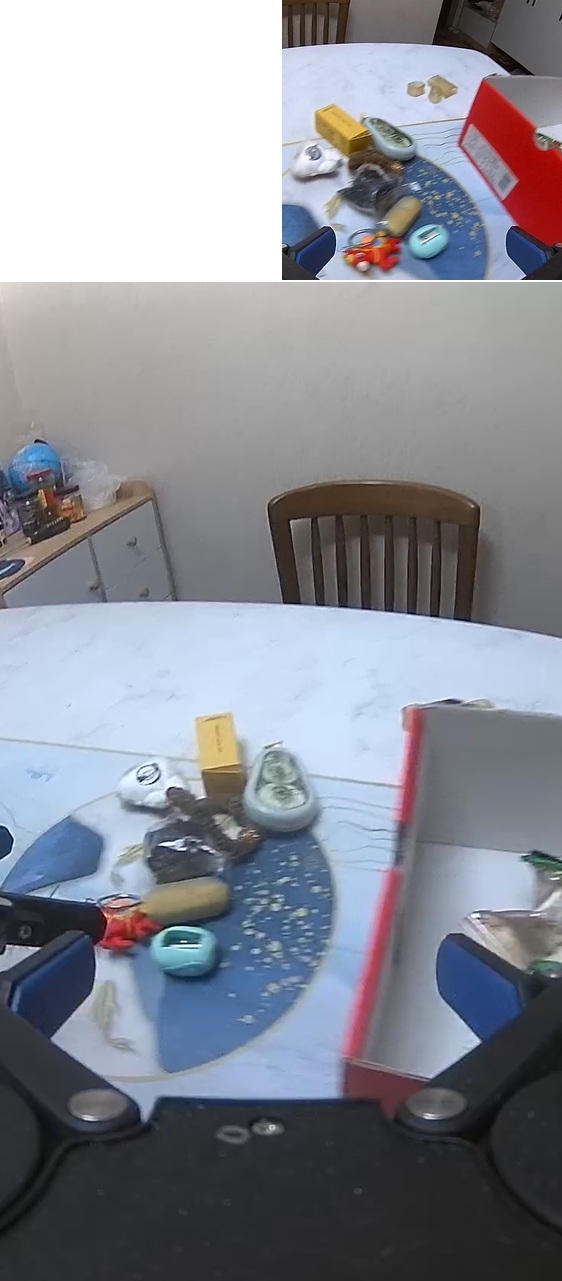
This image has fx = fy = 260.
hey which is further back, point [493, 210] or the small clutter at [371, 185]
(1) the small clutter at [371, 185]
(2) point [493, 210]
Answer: 2
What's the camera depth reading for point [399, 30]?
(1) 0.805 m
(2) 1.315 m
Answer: 2
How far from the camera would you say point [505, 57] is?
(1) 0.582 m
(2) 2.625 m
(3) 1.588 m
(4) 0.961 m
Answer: 2
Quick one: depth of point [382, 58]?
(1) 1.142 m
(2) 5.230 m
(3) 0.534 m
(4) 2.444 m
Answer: 3
